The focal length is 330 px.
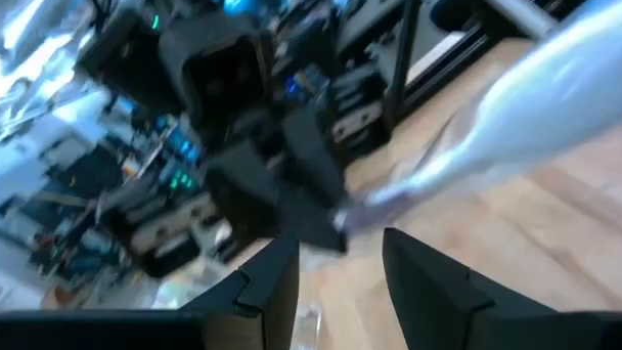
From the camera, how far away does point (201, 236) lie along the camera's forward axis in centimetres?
19.6

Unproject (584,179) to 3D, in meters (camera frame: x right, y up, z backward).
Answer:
(0.258, -0.004, -0.311)

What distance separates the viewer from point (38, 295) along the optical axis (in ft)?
14.771

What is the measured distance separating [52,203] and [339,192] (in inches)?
214.09

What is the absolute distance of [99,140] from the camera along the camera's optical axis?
4.486m

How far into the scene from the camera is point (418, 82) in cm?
63.8

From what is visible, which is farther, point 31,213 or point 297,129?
point 31,213

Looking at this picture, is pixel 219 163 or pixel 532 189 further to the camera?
pixel 532 189

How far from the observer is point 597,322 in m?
0.035

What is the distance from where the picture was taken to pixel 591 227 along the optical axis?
10.92 inches

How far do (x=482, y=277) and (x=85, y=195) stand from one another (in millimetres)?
5380

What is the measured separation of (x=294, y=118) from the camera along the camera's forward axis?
0.183 metres

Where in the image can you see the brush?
[511,106]

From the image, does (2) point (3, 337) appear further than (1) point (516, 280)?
No

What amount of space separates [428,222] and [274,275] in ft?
1.208

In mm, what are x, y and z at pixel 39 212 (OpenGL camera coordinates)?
(-3619, -497, -4323)

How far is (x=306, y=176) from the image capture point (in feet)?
0.542

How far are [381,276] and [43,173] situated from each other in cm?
546.8
